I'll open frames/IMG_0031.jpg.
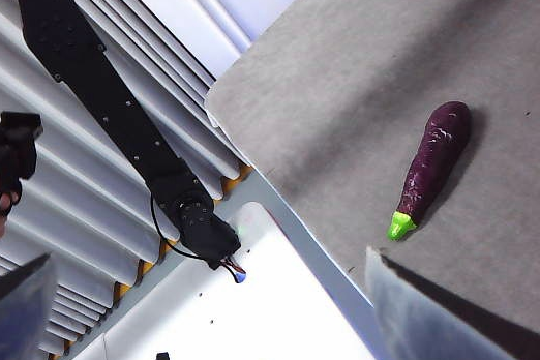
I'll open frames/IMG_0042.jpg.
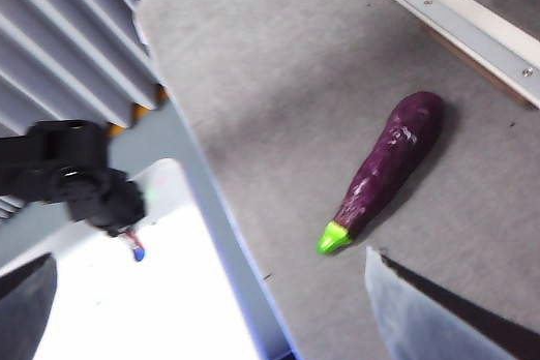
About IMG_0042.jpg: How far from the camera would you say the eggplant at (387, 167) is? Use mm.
396

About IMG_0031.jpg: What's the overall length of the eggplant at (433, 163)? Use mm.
160

